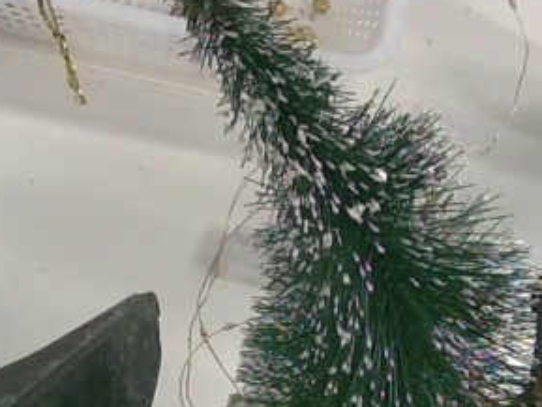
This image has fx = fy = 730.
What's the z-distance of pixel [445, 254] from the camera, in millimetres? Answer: 166 mm
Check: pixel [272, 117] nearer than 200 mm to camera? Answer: yes
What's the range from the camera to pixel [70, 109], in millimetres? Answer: 549 mm
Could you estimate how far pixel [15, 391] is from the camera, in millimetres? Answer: 97 mm
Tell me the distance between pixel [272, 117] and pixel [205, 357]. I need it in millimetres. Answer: 368 mm
